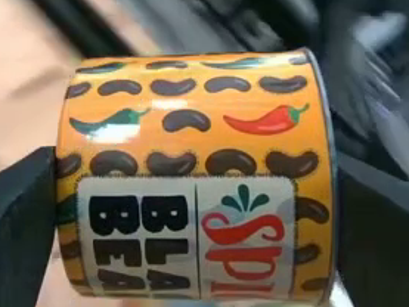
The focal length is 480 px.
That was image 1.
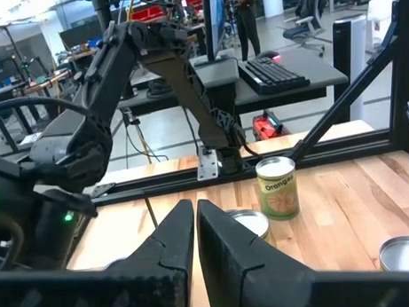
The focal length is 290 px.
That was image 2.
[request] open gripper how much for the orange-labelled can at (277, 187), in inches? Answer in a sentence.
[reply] The width of the orange-labelled can at (277, 187) is 2.8 inches.
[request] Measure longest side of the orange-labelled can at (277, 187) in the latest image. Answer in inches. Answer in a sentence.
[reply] Physically, the orange-labelled can at (277, 187) in the latest image is about 4.5 inches in length.
